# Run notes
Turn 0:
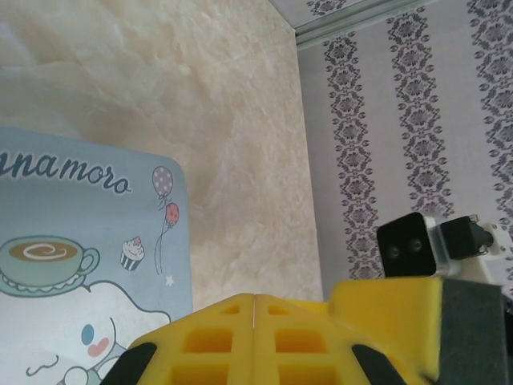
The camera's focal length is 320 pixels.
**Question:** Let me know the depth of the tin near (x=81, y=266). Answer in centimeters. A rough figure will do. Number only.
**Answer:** 13

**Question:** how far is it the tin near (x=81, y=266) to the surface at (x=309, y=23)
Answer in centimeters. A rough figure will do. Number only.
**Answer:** 71

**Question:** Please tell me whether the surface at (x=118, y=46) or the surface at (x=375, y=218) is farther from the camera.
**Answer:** surface at (x=375, y=218)

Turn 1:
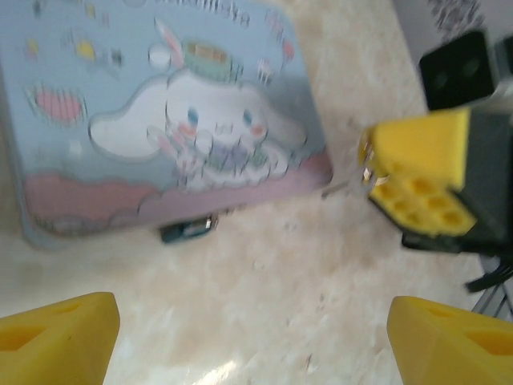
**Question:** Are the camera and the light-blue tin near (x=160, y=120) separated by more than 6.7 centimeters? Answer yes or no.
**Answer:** Yes

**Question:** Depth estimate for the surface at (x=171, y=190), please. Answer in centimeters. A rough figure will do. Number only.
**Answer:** 14

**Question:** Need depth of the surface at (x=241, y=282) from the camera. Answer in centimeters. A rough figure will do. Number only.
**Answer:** 24

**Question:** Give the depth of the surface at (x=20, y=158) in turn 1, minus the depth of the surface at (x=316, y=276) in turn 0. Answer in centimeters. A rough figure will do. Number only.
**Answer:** -49

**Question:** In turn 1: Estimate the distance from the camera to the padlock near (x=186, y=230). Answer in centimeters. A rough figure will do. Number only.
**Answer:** 19

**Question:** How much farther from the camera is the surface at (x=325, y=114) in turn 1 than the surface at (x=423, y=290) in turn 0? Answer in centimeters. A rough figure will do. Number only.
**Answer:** 25

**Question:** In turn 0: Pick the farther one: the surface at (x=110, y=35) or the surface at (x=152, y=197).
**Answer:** surface at (x=110, y=35)

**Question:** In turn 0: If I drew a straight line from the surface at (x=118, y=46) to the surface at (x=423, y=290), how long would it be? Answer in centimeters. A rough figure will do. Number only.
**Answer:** 27

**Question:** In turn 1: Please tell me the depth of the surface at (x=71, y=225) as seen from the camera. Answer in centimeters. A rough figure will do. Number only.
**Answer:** 11

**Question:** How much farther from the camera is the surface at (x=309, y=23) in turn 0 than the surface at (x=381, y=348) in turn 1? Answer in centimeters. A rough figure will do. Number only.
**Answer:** 37

